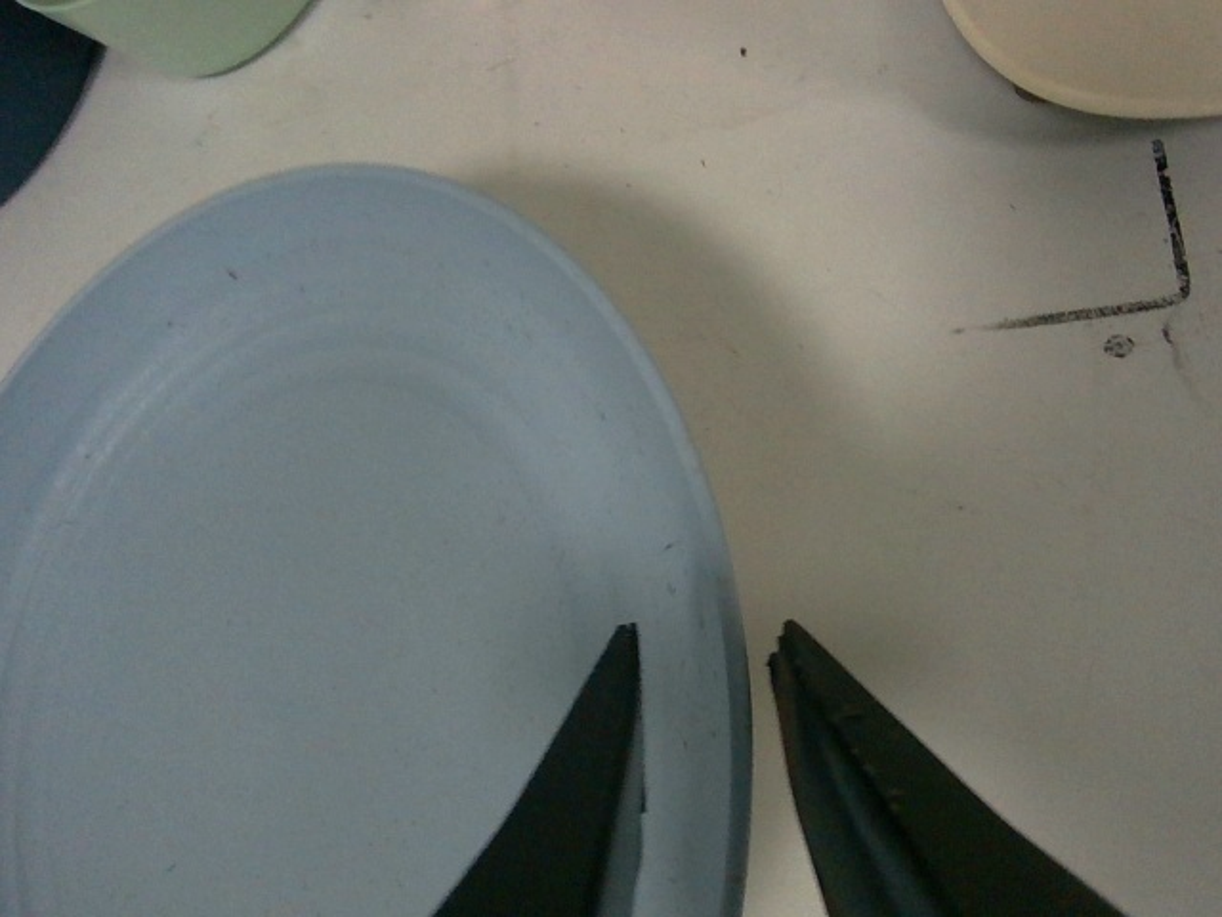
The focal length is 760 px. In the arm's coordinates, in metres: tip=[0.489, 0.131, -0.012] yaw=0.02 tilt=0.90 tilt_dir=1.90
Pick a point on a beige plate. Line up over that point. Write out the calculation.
Beige plate: at (1131, 58)
Where the gripper would land: (703, 648)
Gap right in the picture ≈ 0.075 m
Gap up in the picture ≈ 0.096 m
Picture right, in the arm's axes = (cos(yaw), sin(yaw)) = (cos(0.02), sin(0.02)) = (1.000, 0.020)
Picture up, in the arm's axes = (-sin(yaw), cos(yaw)) = (-0.020, 1.000)
Move = gap right × picture right + gap up × picture up = 0.075 × (1.000, 0.020) + 0.096 × (-0.020, 1.000) = (0.073, 0.098) m
Target = tip + move = (0.489, 0.131) + (0.073, 0.098) = (0.562, 0.229) m
Distance to move = √(0.073² + 0.098²) = 0.122 m
Lined up before moving (within 0.02 m)? 0.122 ≥ 0.02, so no
